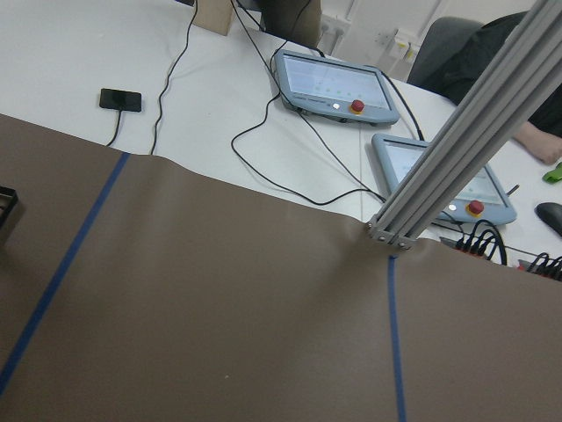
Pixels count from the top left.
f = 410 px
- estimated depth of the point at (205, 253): 51 centimeters
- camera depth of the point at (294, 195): 79 centimeters
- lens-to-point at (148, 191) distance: 54 centimeters
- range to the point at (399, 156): 95 centimeters
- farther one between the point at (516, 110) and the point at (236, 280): The point at (236, 280)
